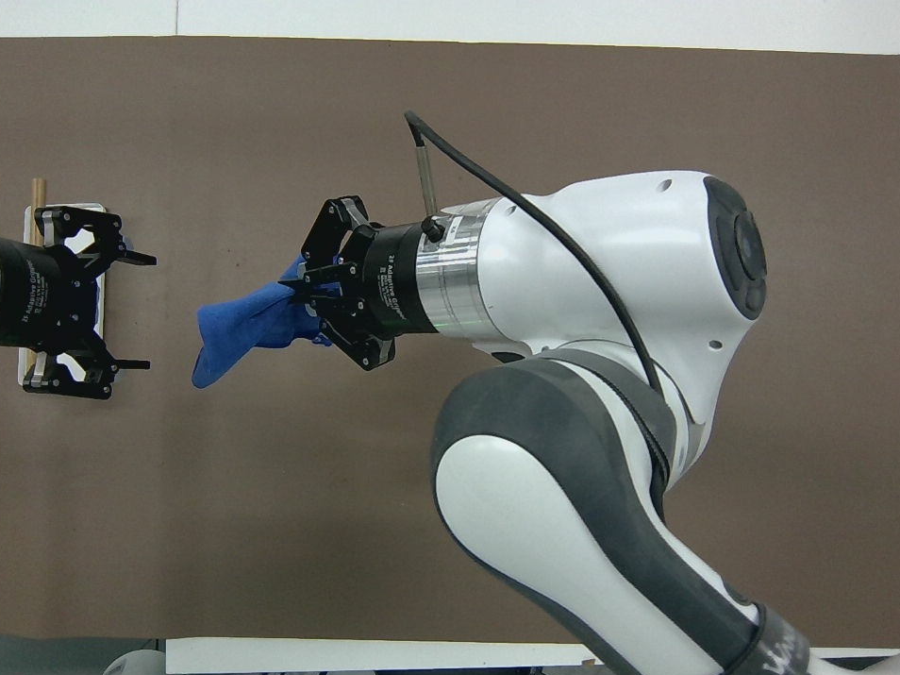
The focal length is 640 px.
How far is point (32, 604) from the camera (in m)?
0.808
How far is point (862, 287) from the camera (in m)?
0.854
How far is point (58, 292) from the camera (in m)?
0.442
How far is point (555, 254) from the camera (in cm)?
32.5
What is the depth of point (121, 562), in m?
0.814
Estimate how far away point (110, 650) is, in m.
1.569
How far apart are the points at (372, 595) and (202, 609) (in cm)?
21.6
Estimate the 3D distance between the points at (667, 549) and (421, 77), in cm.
77.6
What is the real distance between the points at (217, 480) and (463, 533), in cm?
64.0
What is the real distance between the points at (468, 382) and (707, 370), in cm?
12.2
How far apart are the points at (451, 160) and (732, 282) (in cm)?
64.2
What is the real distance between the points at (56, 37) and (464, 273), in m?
0.853
